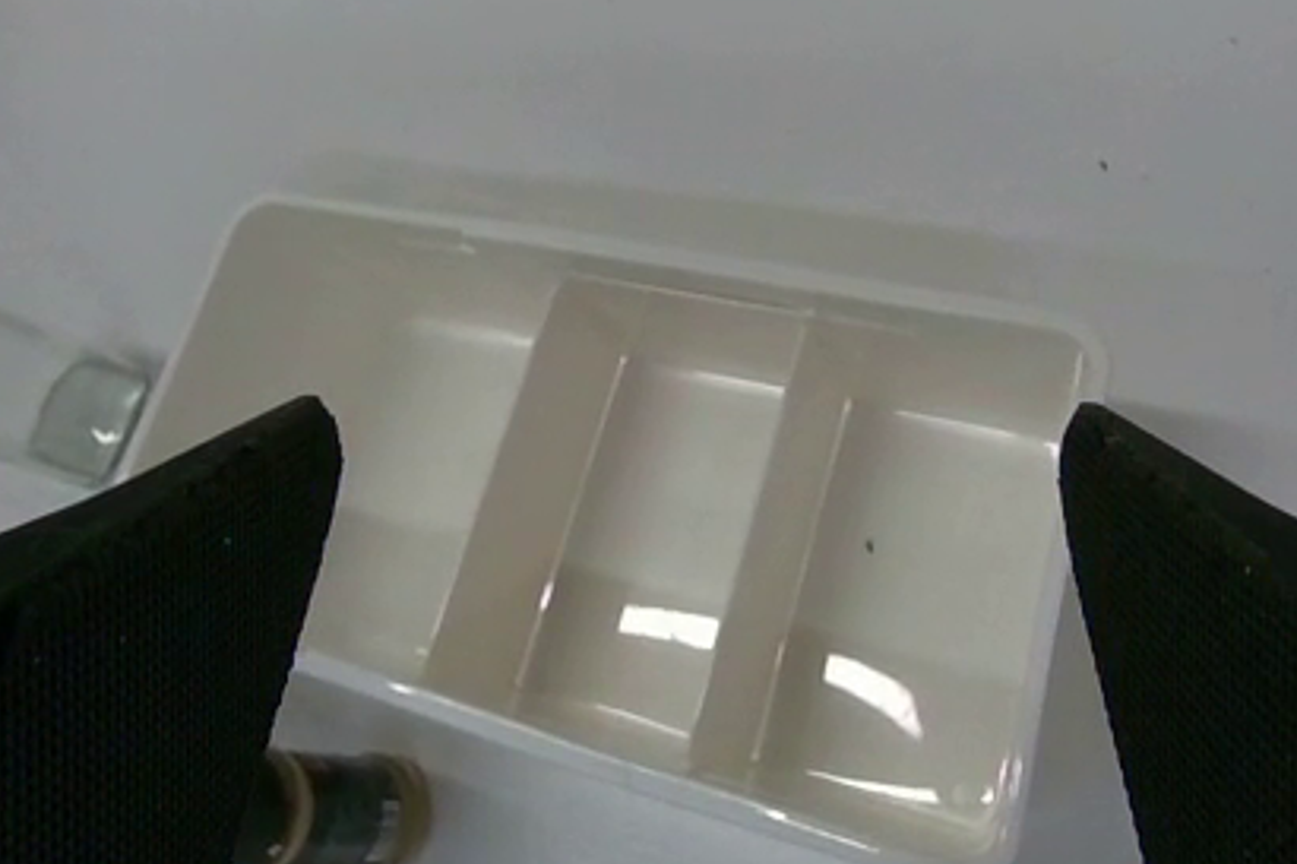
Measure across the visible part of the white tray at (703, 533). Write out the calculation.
Real size: about 14.1 cm
Edges: (555, 754), (649, 250)
Apparent size = sqrt((649 - 555)^2 + (754 - 250)^2) = 513 px
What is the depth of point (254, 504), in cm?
12.5
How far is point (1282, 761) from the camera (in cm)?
8.7
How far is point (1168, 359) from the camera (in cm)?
40.2
